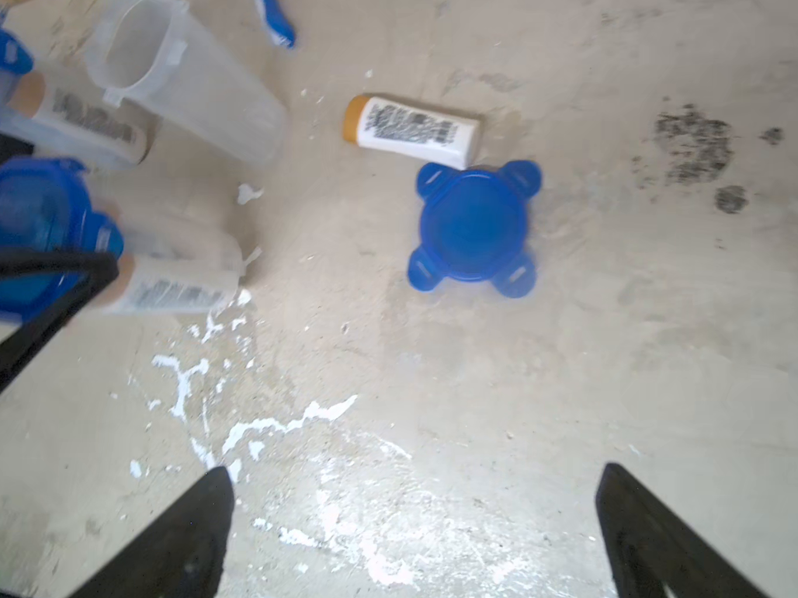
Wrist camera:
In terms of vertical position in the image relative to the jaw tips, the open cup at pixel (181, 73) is further up.
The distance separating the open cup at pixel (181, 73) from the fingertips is 297 millimetres.
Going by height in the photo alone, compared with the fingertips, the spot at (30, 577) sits lower.
